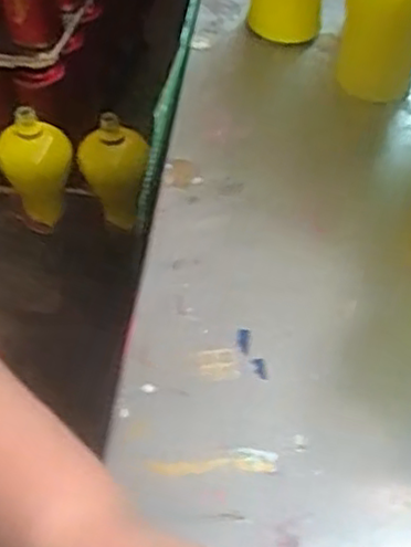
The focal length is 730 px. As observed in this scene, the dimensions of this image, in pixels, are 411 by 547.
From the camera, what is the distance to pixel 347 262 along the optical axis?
525mm

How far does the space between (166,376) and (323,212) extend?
0.200 m

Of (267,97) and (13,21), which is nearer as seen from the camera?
(267,97)

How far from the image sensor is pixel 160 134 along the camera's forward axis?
0.602 metres

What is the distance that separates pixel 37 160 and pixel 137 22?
0.621 meters

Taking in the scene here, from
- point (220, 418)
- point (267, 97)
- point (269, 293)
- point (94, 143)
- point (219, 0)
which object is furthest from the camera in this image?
point (94, 143)

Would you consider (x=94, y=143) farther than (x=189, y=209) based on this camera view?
Yes

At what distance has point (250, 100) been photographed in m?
0.666

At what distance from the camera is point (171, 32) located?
1.688 m

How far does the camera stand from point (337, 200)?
22.72 inches

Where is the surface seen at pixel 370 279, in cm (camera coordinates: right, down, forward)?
(11.8, 0.4, 51.1)

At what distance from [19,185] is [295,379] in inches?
33.33

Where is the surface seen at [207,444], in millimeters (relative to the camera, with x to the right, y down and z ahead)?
(2, 99, 420)

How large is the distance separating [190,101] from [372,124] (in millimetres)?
161

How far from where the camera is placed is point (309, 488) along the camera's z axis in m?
0.400

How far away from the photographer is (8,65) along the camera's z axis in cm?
123.5

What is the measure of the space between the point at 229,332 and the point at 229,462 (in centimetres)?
9.3

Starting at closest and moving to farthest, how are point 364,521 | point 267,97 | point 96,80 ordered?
point 364,521 → point 267,97 → point 96,80

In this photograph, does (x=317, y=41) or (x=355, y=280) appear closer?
(x=355, y=280)

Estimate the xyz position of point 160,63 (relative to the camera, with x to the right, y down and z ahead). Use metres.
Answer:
(-0.095, -0.468, 1.693)

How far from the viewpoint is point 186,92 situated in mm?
673

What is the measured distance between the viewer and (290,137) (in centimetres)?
63.9

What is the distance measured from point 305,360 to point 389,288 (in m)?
0.090
